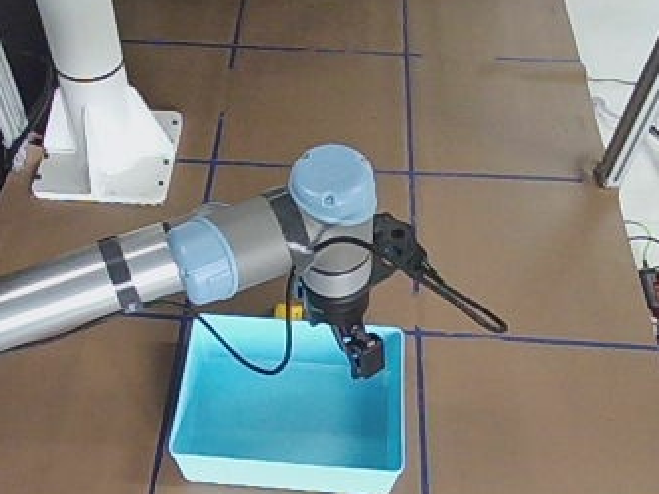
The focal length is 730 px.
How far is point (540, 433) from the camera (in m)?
1.130
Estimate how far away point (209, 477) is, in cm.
106.9
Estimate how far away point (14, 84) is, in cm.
136.2
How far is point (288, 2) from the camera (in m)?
1.817
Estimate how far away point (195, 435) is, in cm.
111.8
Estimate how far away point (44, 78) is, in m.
1.347
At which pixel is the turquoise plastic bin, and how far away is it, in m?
(310, 425), 1.129 m
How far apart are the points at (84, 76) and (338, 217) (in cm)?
82.7
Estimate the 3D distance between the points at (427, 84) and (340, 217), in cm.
113.9
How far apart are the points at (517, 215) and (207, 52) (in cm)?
81.1
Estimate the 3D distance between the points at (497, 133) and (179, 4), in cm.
84.9
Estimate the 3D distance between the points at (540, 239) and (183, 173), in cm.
69.9
